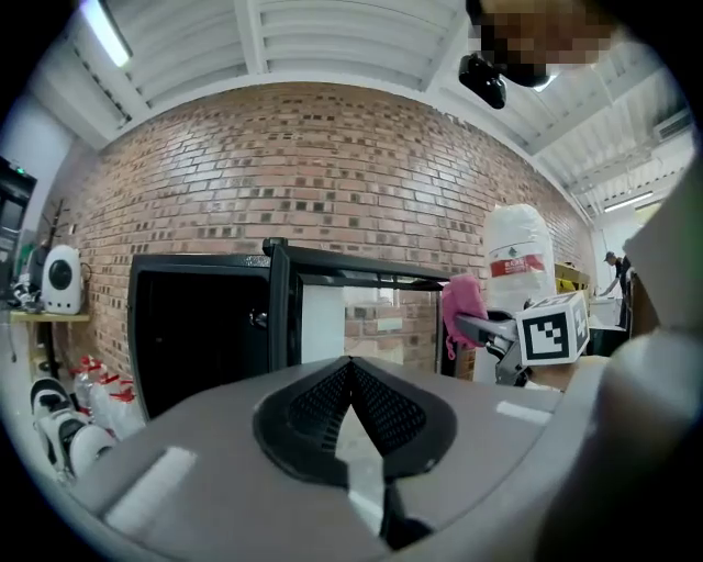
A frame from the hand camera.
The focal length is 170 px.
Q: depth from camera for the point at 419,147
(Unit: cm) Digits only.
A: 77.3
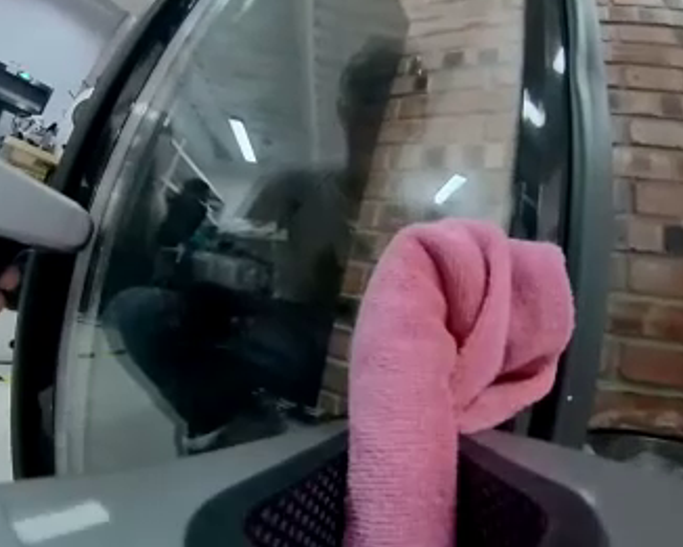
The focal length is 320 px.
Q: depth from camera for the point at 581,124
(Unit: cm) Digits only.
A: 11.6
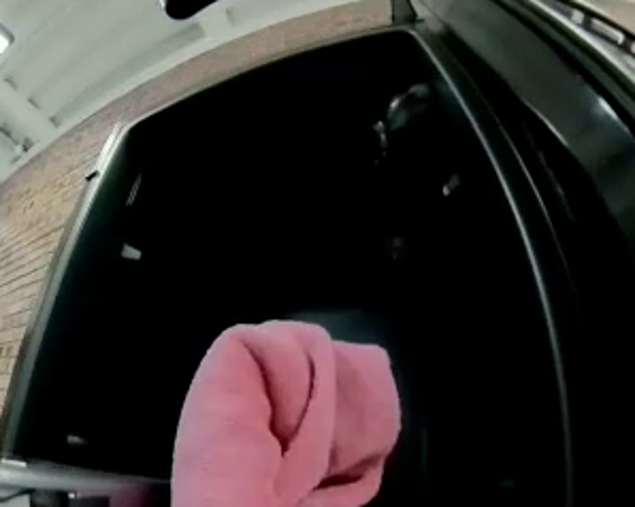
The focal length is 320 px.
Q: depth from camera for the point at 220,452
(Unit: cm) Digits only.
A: 6.8
